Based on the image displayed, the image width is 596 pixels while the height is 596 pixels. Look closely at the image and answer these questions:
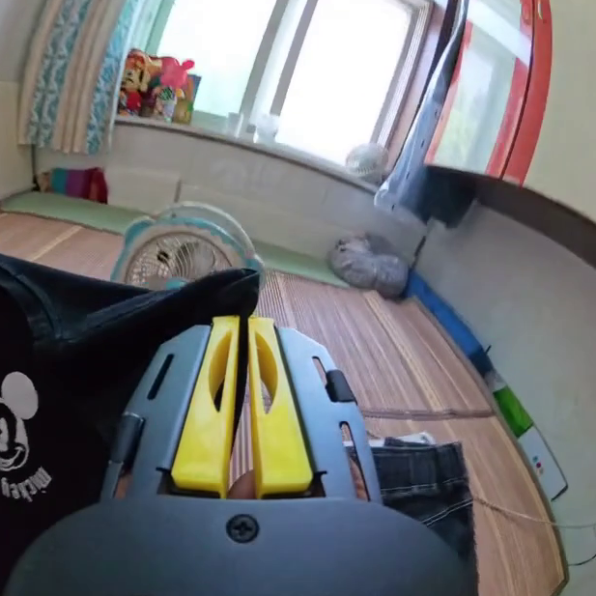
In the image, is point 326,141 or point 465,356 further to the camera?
point 326,141

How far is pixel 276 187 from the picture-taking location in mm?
1387

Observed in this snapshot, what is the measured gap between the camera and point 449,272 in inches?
57.89

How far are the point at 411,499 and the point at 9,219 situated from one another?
1653 millimetres

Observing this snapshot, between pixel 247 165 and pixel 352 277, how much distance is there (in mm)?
782

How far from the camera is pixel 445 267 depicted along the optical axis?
4.948 feet

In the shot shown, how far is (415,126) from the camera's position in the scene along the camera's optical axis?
1.094 meters

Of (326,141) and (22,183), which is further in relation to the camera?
(326,141)

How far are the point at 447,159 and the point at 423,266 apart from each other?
32.07 inches

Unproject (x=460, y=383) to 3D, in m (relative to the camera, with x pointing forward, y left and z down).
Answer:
(0.964, -0.660, 0.317)

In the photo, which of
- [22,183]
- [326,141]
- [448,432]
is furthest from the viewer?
[326,141]

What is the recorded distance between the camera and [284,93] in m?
1.373

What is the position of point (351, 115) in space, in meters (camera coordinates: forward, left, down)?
(1.528, -0.381, -1.152)

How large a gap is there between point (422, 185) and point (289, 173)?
675mm

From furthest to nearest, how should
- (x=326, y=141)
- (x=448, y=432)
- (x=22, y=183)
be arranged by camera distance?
(x=326, y=141)
(x=22, y=183)
(x=448, y=432)

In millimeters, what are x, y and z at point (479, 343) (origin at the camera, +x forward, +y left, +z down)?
(1097, -835, 184)

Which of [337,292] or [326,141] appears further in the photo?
[326,141]

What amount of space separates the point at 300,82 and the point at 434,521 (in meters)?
1.956

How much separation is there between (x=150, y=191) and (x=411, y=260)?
164.6 cm

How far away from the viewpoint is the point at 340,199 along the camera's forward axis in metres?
1.485

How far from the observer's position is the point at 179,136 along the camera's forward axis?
1152 millimetres

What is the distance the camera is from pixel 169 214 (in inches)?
19.79

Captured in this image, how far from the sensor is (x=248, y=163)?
130.0 cm
